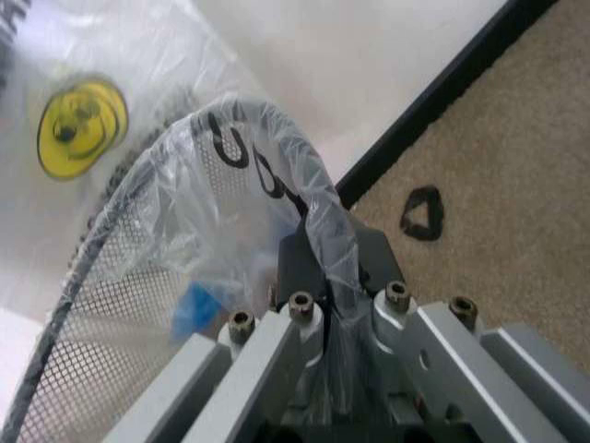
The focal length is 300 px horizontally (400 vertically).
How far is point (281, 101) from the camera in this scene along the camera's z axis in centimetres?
38.3

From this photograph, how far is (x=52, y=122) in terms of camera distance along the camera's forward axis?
31.3 cm

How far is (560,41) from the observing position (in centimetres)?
38.7

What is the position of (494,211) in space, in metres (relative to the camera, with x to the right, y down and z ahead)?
(0.258, -0.012, 0.376)

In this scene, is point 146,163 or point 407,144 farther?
point 407,144

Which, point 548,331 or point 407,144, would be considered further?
point 407,144

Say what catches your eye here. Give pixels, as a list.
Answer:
- mesh [110,351]

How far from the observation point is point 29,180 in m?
0.30

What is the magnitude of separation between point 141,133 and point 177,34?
0.11 metres

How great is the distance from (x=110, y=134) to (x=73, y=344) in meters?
0.20

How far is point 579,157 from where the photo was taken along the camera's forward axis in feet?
1.10

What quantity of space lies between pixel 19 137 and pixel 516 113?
0.58m

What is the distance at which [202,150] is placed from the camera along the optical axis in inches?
6.67

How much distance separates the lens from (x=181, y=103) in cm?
29.0

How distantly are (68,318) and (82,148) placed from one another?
19.6 cm

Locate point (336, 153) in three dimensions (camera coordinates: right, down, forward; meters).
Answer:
(0.068, -0.080, 0.453)

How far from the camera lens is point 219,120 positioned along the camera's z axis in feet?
0.51

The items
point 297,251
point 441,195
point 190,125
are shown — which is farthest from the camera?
point 441,195
